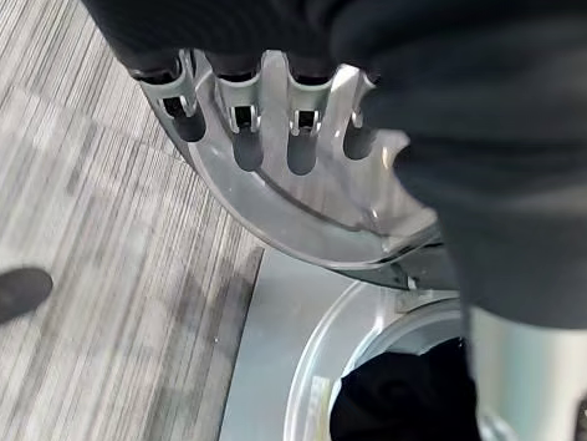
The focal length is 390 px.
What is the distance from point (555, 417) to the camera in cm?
7.2

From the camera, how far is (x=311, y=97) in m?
0.148

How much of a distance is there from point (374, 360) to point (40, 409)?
1.400ft

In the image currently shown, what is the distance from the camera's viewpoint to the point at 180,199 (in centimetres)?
63.8

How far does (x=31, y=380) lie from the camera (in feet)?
1.623

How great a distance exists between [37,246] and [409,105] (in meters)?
0.579

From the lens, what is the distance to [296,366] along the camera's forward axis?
1.759 feet

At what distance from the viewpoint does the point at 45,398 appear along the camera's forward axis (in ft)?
1.646

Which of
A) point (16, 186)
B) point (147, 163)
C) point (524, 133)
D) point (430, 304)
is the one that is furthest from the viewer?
point (147, 163)

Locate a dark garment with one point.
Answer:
(406, 426)

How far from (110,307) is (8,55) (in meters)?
0.367

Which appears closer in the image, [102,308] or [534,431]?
[534,431]

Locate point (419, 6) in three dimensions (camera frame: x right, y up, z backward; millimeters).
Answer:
(16, 27, -50)

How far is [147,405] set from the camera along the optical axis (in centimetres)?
57.3

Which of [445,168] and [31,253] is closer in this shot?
[445,168]

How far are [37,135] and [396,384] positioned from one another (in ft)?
1.831

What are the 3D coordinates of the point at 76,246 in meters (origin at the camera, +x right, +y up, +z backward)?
(-0.302, -0.036, -0.540)

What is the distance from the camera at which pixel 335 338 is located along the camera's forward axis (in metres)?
0.510
